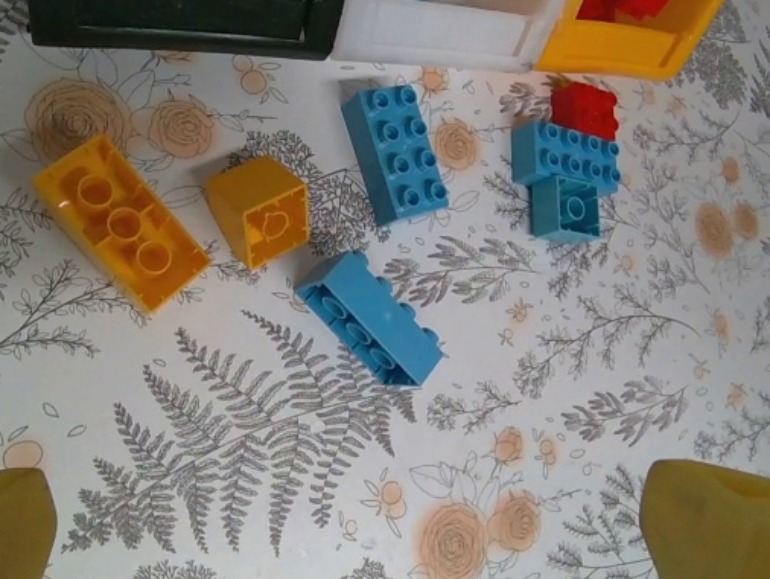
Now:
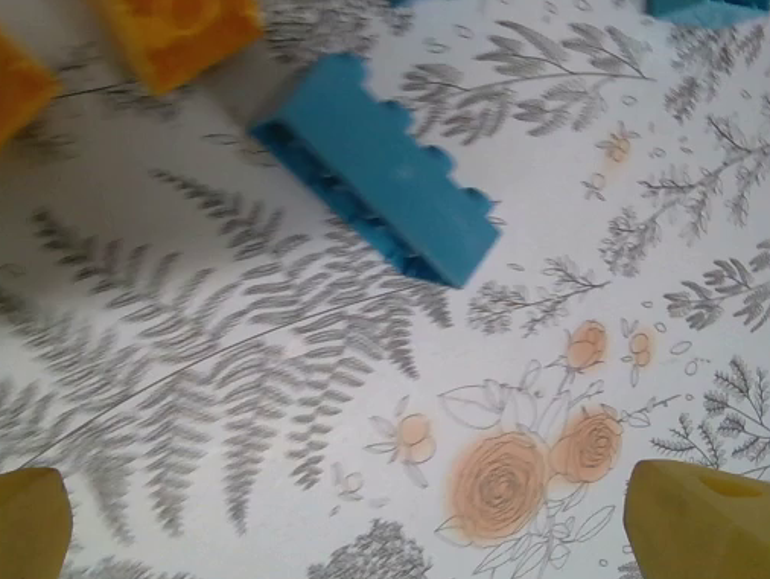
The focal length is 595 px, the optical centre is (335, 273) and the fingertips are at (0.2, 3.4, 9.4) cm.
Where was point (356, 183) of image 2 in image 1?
[361, 321]
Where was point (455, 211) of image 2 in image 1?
[418, 340]
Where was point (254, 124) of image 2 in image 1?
[299, 288]
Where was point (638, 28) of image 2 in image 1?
[526, 242]
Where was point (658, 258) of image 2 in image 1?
[554, 387]
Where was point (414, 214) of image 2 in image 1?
[394, 340]
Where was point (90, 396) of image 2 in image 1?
[192, 446]
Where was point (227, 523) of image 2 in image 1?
[267, 546]
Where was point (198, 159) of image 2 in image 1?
[267, 305]
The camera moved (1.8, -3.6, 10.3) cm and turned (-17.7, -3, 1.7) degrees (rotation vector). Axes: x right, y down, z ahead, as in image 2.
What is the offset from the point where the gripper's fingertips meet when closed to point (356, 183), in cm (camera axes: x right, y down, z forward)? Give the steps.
Match in image 1: (361, 321)
Lens distortion: small
Without the rotation = (361, 321) rotated by (17.7, 3, -1.7) degrees = (392, 133)
Shift in y = 133 − 183 = -50 px
Pixels from centre = 133 − 273 = -140 px
Depth = (focal length × move down − pixels from centre × move ahead) / shift = (595 × (-3.6) − (-140) × 10.3) / (-50) = (-2142 − (-1442)) / (-50) = -700 / (-50) = 14.0 cm
Right of the camera = (x − centre x) × depth / focal length = (356 − 335) × 14.0 / 595 = 0.5 cm
Down from the camera = (y − centre y) × depth / focal length = (183 − 273) × 14.0 / 595 = -2.1 cm
From the fingertips = (right, down, depth) − fingertips = (0.5, -2.1, 14.0) − (0.2, 3.4, 9.4) = (0.3, -5.5, 4.6) cm
Between the fingers? no
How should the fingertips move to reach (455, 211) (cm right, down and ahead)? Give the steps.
Match in image 1: (418, 340)
Lens distortion: small
Without the rotation = (418, 340) rotated by (17.7, 3, -1.7) degrees = (451, 151)
Shift in y = 151 − 211 = -60 px
Pixels from centre = 151 − 273 = -122 px
Depth = (focal length × move down − pixels from centre × move ahead) / shift = (595 × (-3.6) − (-122) × 10.3) / (-60) = (-2142 − (-1256.6)) / (-60) = -885.4 / (-60) = 14.8 cm
Right of the camera = (x − centre x) × depth / focal length = (455 − 335) × 14.8 / 595 = 3.0 cm
Down from the camera = (y − centre y) × depth / focal length = (211 − 273) × 14.8 / 595 = -1.5 cm
From the fingertips = (right, down, depth) − fingertips = (3.0, -1.5, 14.8) − (0.2, 3.4, 9.4) = (2.8, -4.9, 5.4) cm
Between the fingers? no
